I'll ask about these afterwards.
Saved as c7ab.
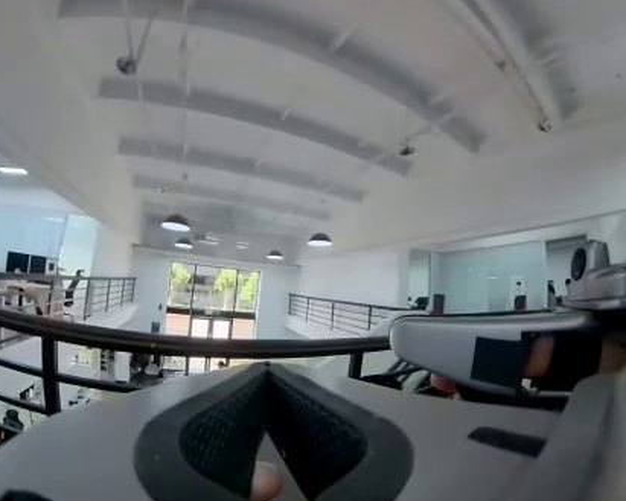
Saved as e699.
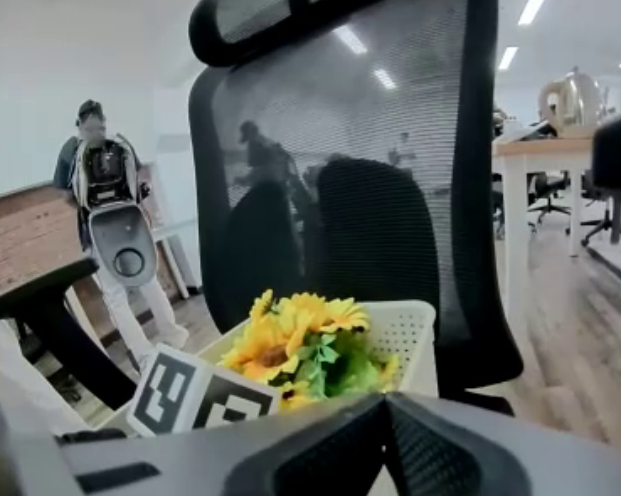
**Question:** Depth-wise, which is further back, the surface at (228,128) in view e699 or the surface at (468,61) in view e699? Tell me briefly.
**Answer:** The surface at (228,128) in view e699 is the more distant one.

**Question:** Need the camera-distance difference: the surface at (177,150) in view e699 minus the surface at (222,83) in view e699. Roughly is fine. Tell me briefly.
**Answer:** 7 ft behind.

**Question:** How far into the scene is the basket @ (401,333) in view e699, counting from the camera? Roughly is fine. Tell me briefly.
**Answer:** 1 ft from the camera.

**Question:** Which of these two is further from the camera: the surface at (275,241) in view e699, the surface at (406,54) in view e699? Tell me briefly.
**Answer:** The surface at (275,241) in view e699 is further.

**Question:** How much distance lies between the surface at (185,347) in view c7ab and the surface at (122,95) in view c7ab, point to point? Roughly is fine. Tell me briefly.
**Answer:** It's about 13 ft.

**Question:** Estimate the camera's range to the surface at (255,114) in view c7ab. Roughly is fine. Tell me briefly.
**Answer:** About 11 ft from the camera.

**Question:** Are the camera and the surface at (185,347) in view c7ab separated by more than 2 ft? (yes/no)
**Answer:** yes

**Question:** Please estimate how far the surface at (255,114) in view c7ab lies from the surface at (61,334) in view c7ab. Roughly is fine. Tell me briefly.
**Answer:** Somewhere around 13 ft.

